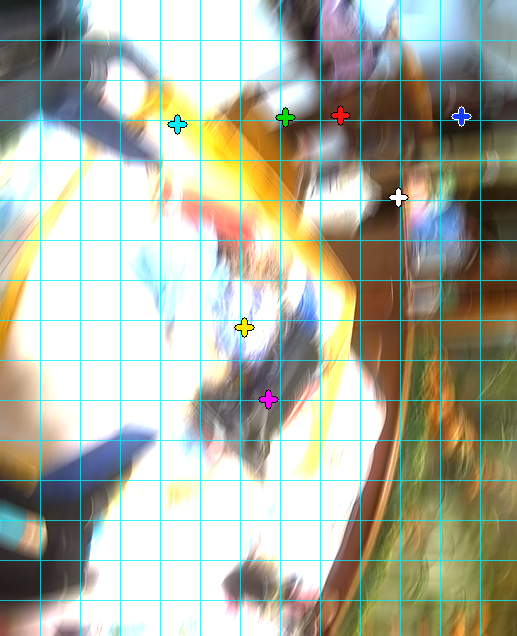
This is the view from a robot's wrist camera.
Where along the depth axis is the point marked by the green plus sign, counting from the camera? 81.4 cm
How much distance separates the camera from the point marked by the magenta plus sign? 17.6 cm
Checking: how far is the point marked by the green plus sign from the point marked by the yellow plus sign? 92.7 cm
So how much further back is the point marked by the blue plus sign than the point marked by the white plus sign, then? 55.0 cm
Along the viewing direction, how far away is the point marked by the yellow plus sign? 17.9 cm
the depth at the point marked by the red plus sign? 76.5 cm
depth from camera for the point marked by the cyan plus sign 17.0 cm
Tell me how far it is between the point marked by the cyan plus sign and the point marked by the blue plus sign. 405.7 cm
